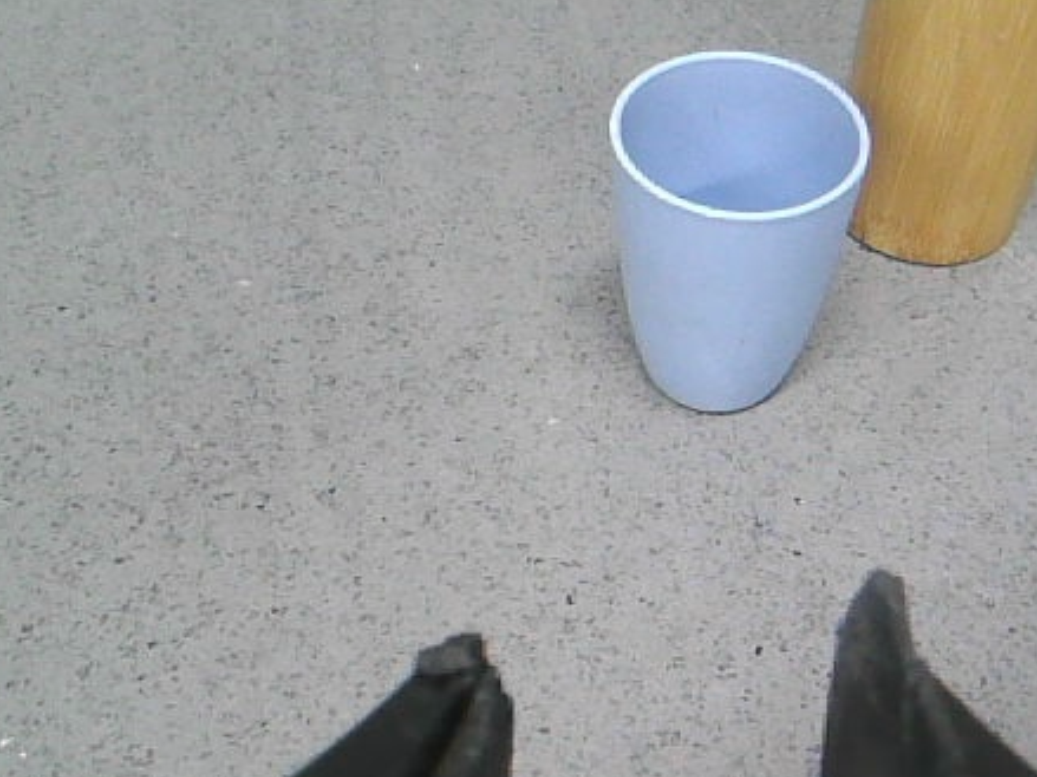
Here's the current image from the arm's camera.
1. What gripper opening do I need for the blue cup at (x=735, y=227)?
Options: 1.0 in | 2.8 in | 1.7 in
2.8 in
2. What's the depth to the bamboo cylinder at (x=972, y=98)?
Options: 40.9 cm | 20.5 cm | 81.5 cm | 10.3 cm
40.9 cm
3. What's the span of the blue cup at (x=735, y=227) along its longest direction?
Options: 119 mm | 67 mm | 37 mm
119 mm
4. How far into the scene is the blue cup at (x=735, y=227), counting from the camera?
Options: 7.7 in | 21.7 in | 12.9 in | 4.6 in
12.9 in
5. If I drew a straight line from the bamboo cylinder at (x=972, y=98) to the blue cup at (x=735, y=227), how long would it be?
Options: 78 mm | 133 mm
133 mm
